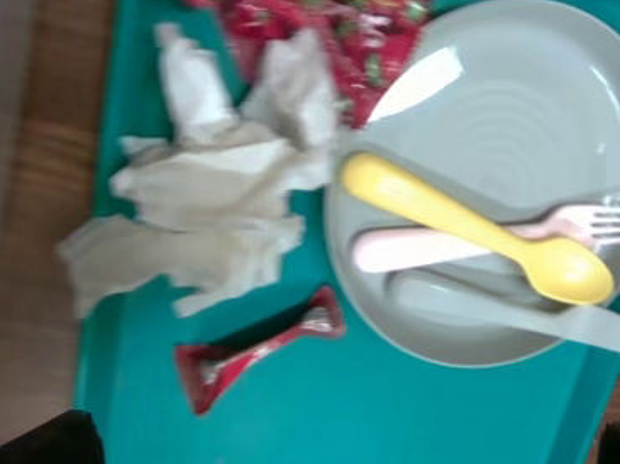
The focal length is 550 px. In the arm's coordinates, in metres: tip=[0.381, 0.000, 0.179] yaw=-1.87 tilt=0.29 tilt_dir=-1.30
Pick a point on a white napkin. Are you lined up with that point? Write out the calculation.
White napkin: pixel (207, 183)
Going straight down, the gripper lands at: (264, 233)
Offset right in the picture ≈ -0.021 m
Offset up in the picture ≈ 0.020 m
Picture right, in the arm's axes = (cos(yaw), sin(yaw)) = (cos(-1.87), sin(-1.87)) = (-0.295, -0.956)
Picture up, in the arm's axes = (-sin(yaw), cos(yaw)) = (0.956, -0.295)
Move = offset right × picture right + offset up × picture up = -0.021 × (-0.295, -0.956) + 0.020 × (0.956, -0.295) = (0.025, 0.014) m
Goal = tip + move = (0.381, 0.000) + (0.025, 0.014) = (0.406, 0.014) m
Length of the move = √(0.025² + 0.014²) = 0.029 m
Lined up (within 0.02 m)? 0.029 ≥ 0.02, so no
